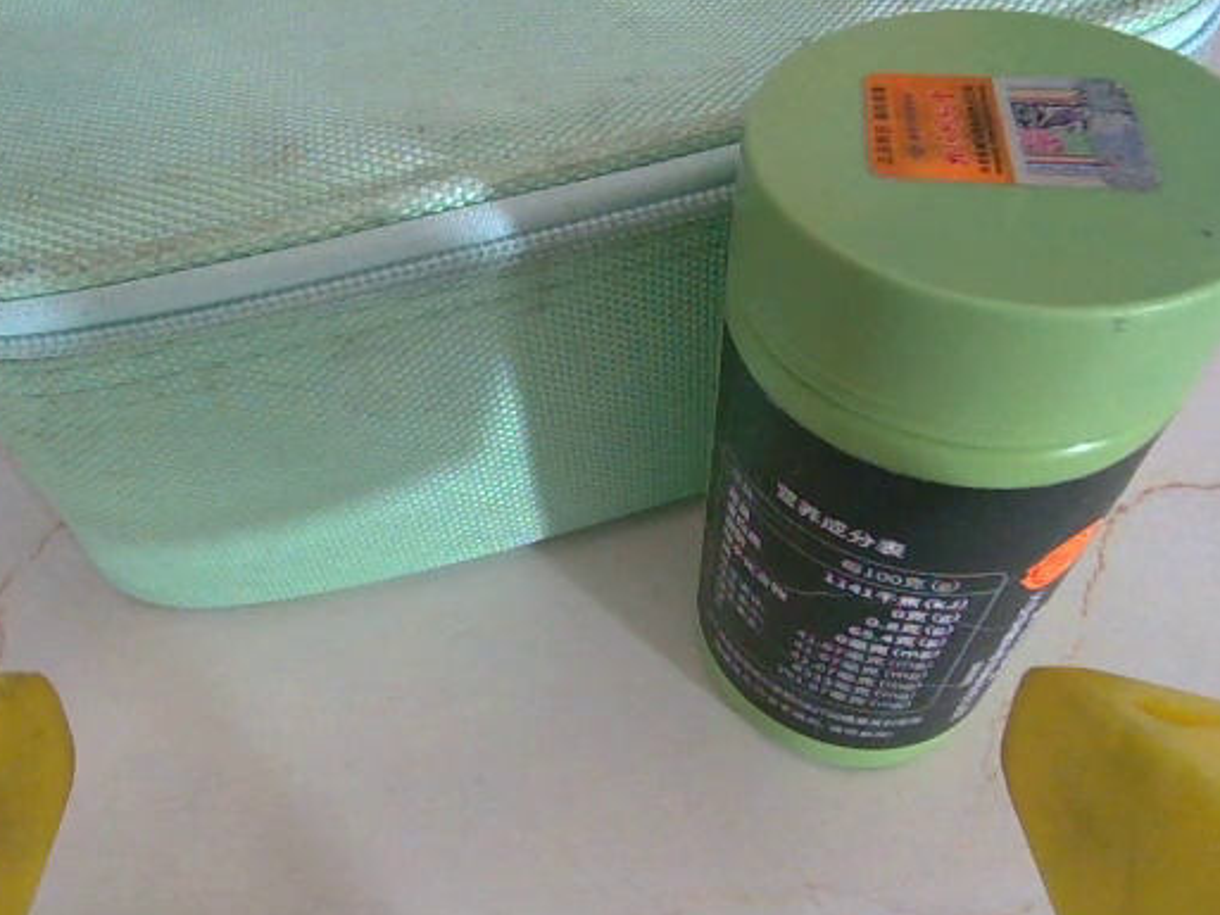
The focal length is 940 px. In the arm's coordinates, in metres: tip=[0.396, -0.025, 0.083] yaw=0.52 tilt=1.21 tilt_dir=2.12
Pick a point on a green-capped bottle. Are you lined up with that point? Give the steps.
Green-capped bottle: at (959, 374)
Spot straight below the gripper: (565, 906)
Error right in the image ≈ 0.039 m
Error up in the image ≈ 0.017 m
Image right, in the arm's axes = (cos(yaw), sin(yaw)) = (cos(0.52), sin(0.52)) = (0.868, 0.497)
Image up, in the arm's axes = (-sin(yaw), cos(yaw)) = (-0.497, 0.868)
Move = error right × image right + error up × image up = 0.039 × (0.868, 0.497) + 0.017 × (-0.497, 0.868) = (0.025, 0.034) m
New position = tip + move = (0.396, -0.025) + (0.025, 0.034) = (0.421, 0.009) m
Distance to move = √(0.025² + 0.034²) = 0.042 m
Lined up (within 0.02 m)? 0.042 ≥ 0.02, so no
